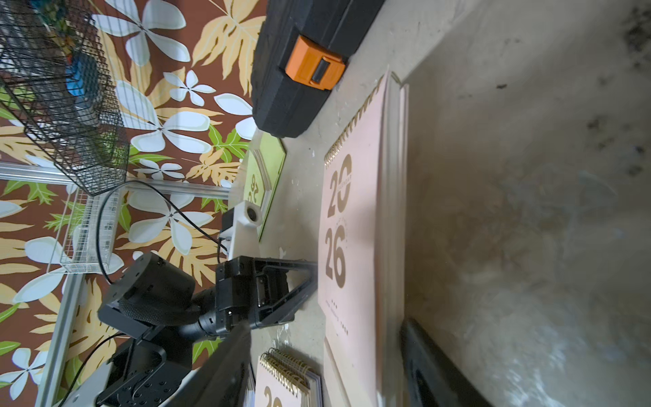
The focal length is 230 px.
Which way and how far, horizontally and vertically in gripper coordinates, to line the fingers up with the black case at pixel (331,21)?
0.2 inches to the right; 5.1 inches up

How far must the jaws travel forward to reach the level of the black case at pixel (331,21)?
6.7 inches

